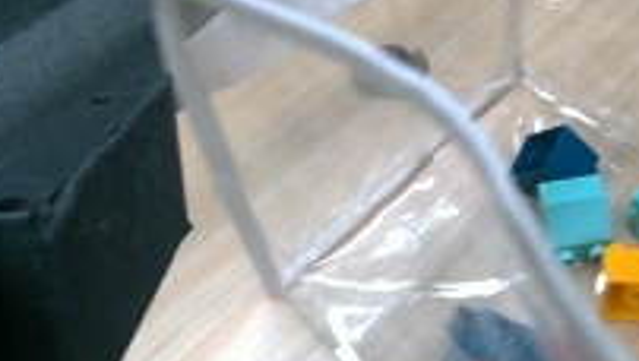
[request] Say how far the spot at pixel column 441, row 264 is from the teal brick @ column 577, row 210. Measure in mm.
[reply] 76
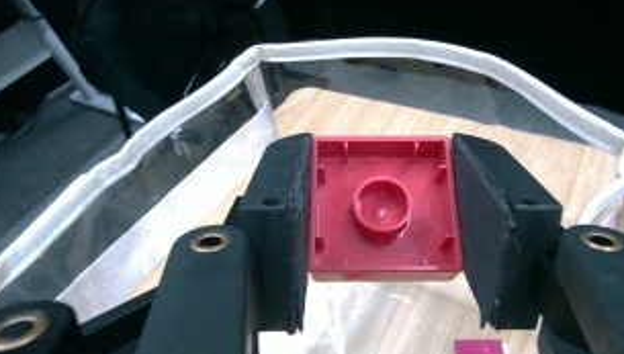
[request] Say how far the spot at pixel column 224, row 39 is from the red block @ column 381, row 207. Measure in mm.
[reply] 1086
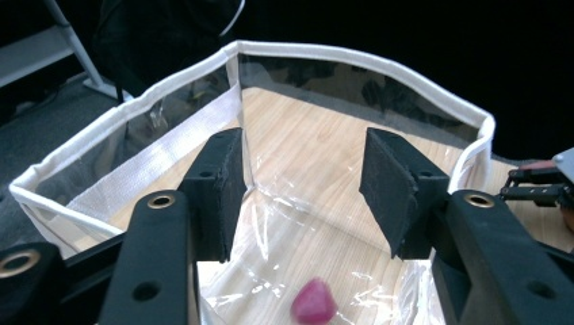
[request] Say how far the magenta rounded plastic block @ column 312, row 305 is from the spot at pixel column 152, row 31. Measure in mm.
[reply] 925
